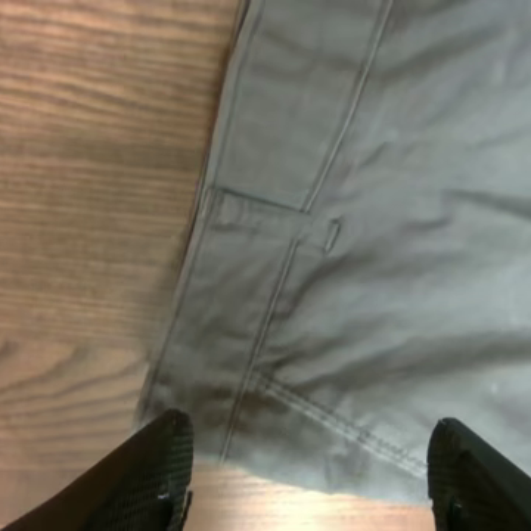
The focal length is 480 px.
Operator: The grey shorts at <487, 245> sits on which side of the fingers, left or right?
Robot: right
